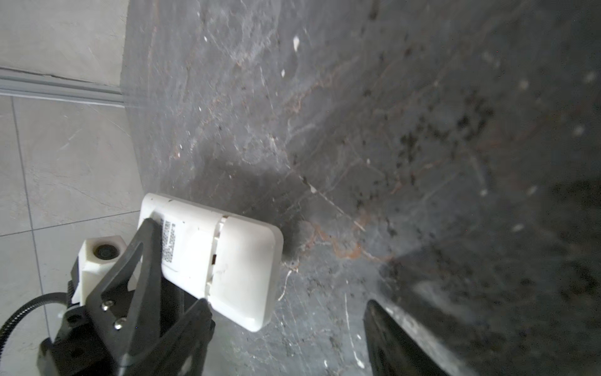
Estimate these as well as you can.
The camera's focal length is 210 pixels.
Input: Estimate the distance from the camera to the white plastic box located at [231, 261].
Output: 122 millimetres from the camera.
